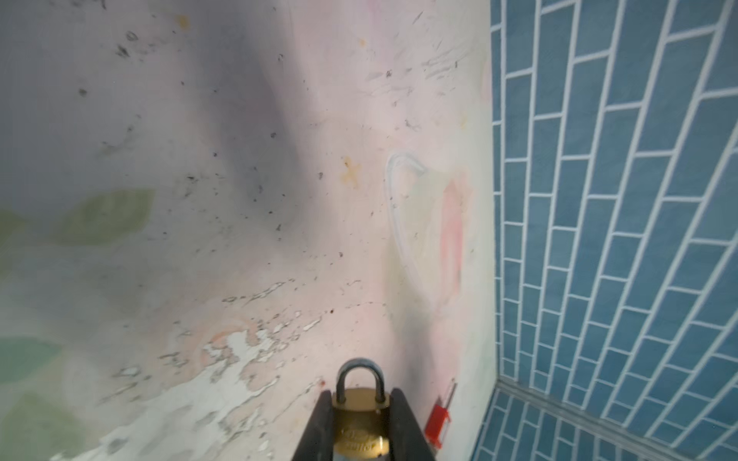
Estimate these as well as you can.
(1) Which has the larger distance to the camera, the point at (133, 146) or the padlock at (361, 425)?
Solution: The point at (133, 146)
